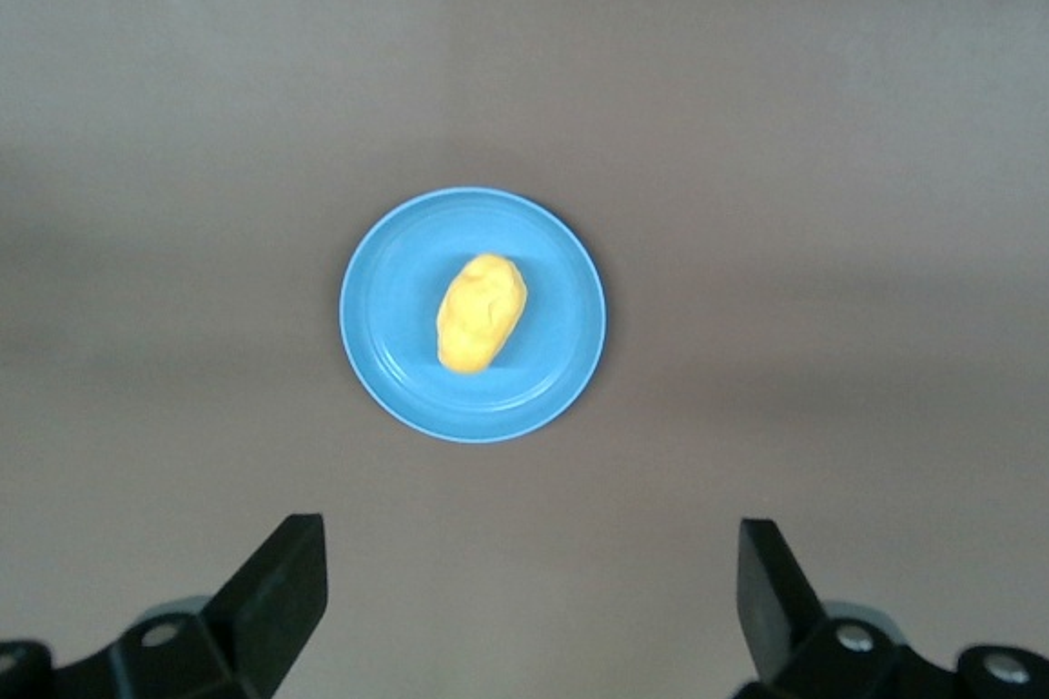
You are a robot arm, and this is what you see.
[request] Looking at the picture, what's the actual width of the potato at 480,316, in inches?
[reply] approximately 2.1 in
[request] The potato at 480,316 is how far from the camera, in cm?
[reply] approximately 48.7 cm
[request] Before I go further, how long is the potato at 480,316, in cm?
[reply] approximately 8.9 cm
